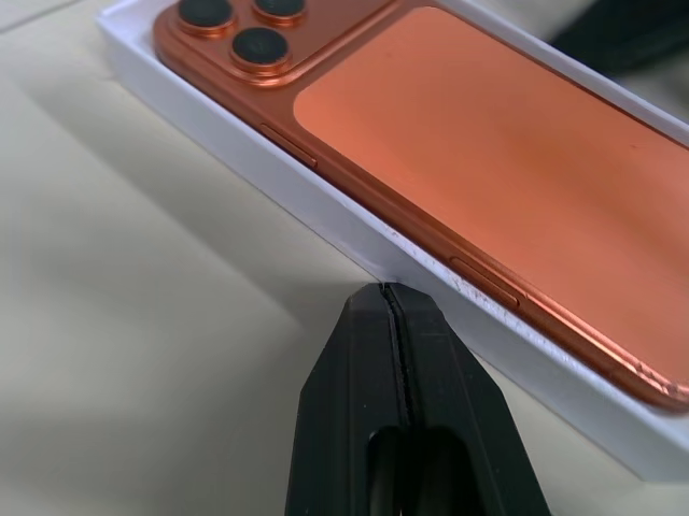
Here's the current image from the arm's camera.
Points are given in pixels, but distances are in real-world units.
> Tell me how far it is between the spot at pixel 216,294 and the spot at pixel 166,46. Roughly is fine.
approx. 6 cm
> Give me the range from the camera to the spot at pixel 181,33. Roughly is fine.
approx. 10 cm
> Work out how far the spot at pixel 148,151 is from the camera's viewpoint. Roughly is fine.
approx. 11 cm
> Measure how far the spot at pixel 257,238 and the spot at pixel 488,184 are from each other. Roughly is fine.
approx. 6 cm
